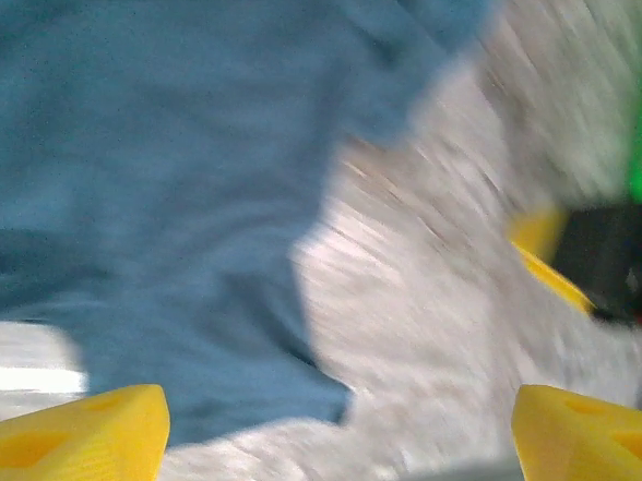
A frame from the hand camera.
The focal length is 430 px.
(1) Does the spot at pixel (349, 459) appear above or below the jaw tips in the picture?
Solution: below
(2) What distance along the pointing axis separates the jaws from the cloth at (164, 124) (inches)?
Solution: 7.1
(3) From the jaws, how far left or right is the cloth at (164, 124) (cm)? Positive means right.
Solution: -10.0
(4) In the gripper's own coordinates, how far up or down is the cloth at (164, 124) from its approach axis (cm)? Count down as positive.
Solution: -3.0
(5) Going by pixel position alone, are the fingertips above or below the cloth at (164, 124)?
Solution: below
